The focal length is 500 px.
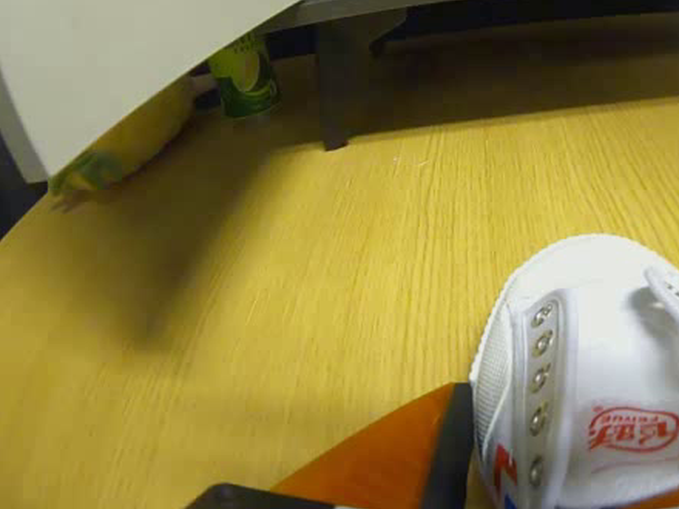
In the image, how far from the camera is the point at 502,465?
0.118 meters

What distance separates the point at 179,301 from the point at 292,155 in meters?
0.181

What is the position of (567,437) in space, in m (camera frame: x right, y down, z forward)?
(0.049, 0.053, 0.104)

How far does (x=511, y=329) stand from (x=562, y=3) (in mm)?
589

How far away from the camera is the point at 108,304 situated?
0.314 metres

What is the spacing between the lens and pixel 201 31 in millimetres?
196

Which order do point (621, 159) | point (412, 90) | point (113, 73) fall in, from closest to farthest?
1. point (113, 73)
2. point (621, 159)
3. point (412, 90)

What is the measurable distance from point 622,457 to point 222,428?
0.567ft

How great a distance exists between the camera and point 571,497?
0.289 ft

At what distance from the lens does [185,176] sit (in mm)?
435

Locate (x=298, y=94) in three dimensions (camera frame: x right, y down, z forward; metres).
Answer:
(-0.054, -0.197, 0.532)

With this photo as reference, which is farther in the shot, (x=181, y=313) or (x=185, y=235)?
(x=185, y=235)

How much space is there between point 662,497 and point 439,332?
0.146 metres

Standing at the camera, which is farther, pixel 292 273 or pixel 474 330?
pixel 292 273

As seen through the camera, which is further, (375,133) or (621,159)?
(375,133)

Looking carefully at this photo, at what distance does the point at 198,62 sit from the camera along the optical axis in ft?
0.649

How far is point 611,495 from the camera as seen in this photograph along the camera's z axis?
0.083 meters

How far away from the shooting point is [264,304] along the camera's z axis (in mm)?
272

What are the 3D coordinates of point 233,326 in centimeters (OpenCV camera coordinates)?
(-5.9, 4.5, 26.6)

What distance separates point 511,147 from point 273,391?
241 millimetres

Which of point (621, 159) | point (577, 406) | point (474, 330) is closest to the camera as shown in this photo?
point (577, 406)

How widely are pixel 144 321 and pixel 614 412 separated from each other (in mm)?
264

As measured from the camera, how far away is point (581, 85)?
1.204ft
